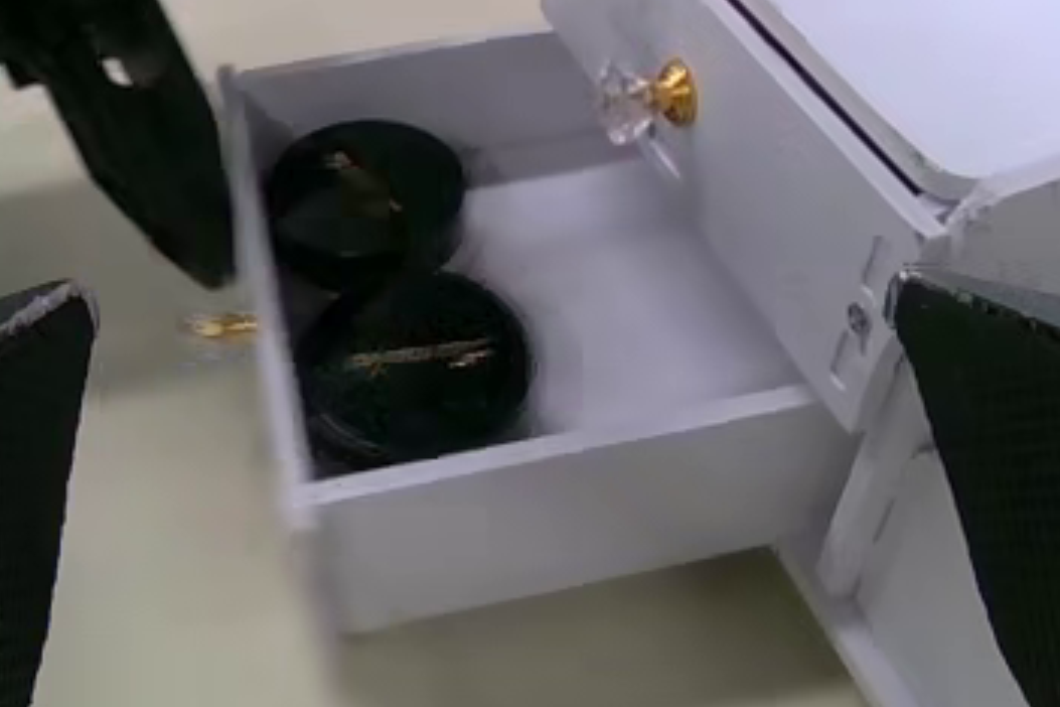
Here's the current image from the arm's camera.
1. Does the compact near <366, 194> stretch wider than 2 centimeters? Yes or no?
yes
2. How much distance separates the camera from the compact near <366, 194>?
roughly 29.8 centimeters
